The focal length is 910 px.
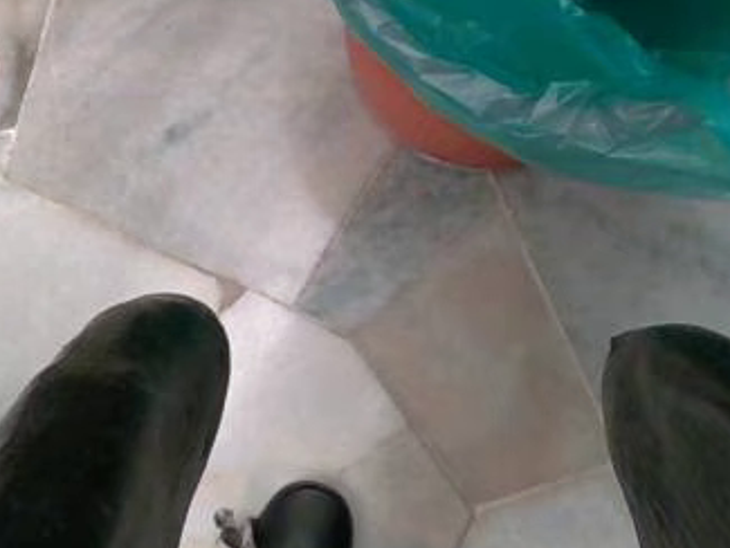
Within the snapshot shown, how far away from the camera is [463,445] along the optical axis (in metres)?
0.649

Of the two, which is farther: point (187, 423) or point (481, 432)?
point (481, 432)

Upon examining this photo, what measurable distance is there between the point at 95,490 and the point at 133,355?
0.062ft

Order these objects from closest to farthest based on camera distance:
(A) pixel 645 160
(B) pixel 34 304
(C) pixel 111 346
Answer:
(C) pixel 111 346, (A) pixel 645 160, (B) pixel 34 304

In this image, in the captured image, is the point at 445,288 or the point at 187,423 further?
the point at 445,288

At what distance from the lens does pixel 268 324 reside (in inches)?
25.53

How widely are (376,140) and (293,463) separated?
24.3 cm

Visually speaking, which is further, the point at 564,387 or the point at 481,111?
the point at 564,387

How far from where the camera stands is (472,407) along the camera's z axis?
652mm

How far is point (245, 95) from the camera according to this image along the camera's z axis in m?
0.664

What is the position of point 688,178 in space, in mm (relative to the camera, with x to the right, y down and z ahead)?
(139, -41, 397)

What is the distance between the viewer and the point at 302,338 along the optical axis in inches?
25.56

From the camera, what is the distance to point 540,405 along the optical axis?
0.656 metres

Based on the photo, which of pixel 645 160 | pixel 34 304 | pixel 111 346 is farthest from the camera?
pixel 34 304

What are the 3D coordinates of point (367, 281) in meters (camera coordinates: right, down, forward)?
(-0.001, 0.006, 0.656)

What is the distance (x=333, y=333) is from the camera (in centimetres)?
65.1

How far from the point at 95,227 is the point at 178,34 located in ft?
0.510

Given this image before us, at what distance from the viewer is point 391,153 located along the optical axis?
26.27 inches

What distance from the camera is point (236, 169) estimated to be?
658 mm

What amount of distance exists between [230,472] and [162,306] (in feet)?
1.853

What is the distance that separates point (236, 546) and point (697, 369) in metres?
0.578

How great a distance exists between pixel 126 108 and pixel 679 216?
1.365 ft

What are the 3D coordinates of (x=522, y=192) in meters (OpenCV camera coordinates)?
(0.113, -0.060, 0.671)
